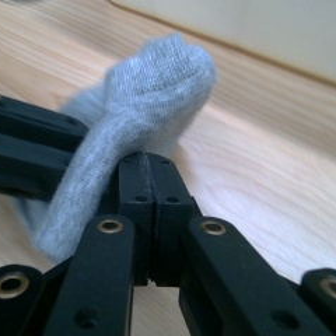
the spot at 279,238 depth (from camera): 127 mm
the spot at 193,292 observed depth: 71 mm
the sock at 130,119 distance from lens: 89 mm
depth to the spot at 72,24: 198 mm
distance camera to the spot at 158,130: 95 mm
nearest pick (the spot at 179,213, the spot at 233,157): The spot at 179,213
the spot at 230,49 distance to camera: 184 mm
